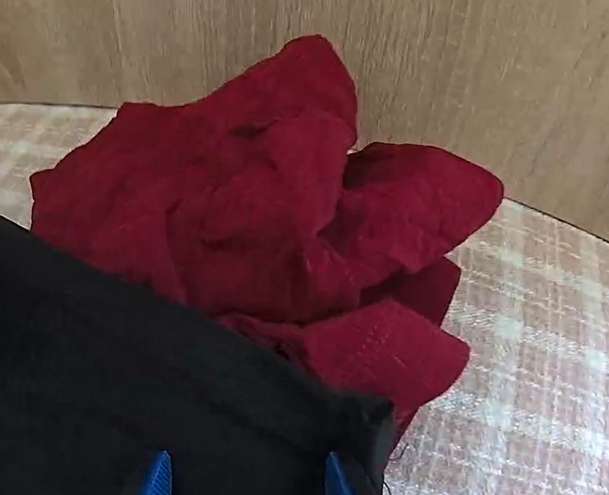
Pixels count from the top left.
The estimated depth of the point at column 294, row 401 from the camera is 0.110 m.
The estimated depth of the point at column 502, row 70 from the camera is 0.192 m.
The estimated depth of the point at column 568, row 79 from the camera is 0.181 m.
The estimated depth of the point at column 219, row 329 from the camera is 0.113 m.
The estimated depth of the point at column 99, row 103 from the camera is 0.274 m.
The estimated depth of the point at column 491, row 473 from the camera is 0.147 m.
